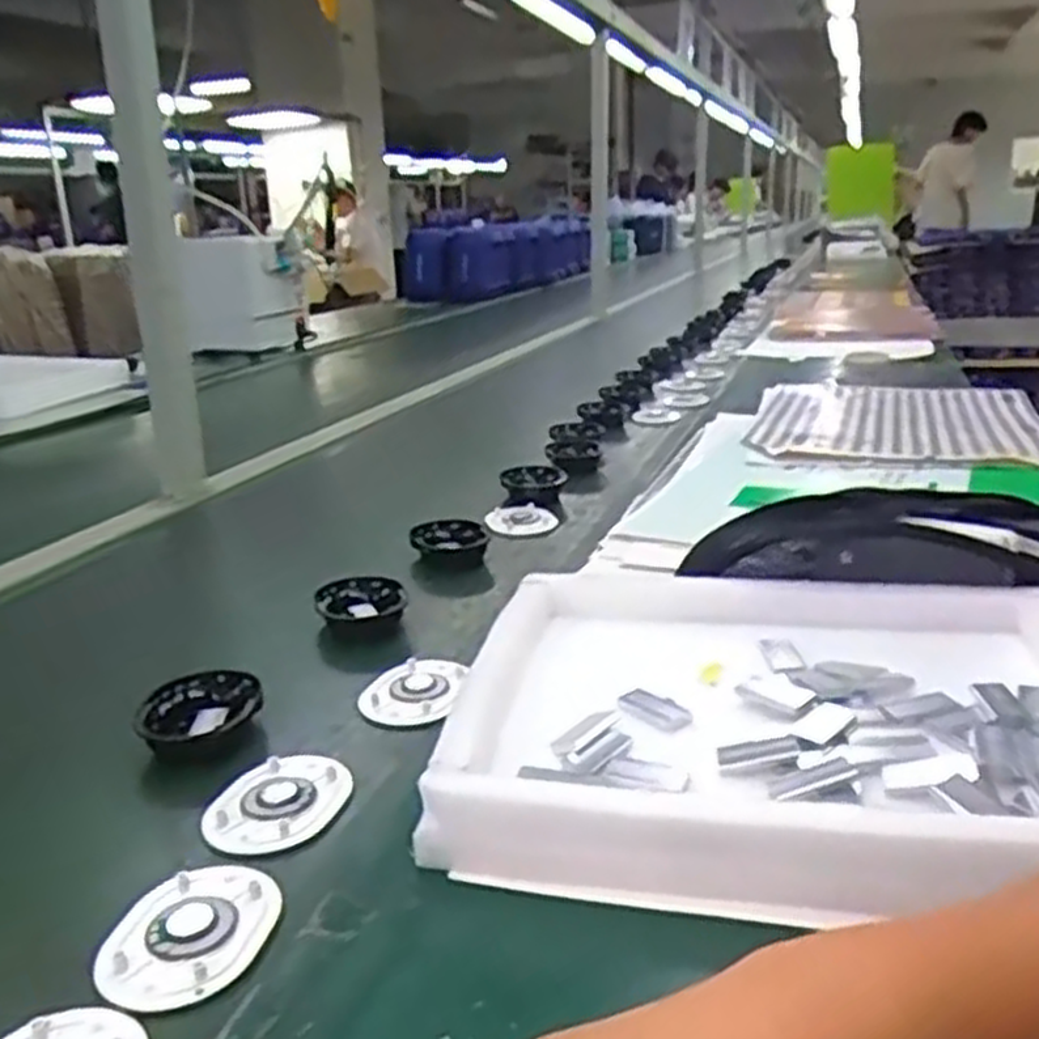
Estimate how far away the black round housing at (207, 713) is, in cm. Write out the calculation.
Opposite edges: (135, 732), (262, 690)
Physical span ~ 8.7 cm
Apparent span = sqrt((262 - 135)**2 + (732 - 690)**2) = 134 px
Focal length ~ 970 px
Depth = focal length * physical span / apparent span = 970 * 8.7 / 134 = 63.0 cm
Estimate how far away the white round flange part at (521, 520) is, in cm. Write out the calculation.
Opposite edges: (485, 526), (556, 516)
Physical span ~ 7.7 cm
Apparent span = sqrt((556 - 485)**2 + (526 - 516)**2) = 72 px
Depth = focal length * physical span / apparent span = 970 * 7.7 / 72 = 103.7 cm
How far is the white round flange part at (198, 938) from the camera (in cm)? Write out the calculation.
Opposite edges: (120, 1009), (259, 870)
Physical span ~ 9.1 cm
Apparent span = sqrt((259 - 120)**2 + (1009 - 870)**2) = 197 px
Depth = focal length * physical span / apparent span = 970 * 9.1 / 197 = 44.8 cm
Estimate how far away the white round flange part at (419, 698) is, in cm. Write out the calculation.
Opposite edges: (361, 691), (456, 697)
Physical span ~ 6.6 cm
Apparent span = sqrt((456 - 361)**2 + (697 - 691)**2) = 95 px
Depth = focal length * physical span / apparent span = 970 * 6.6 / 95 = 67.4 cm
